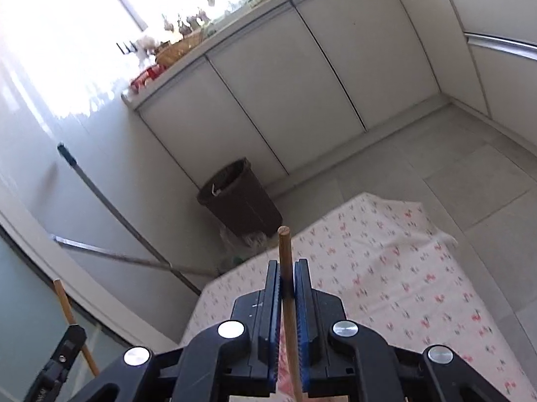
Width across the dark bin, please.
Roughly 0.213 metres.
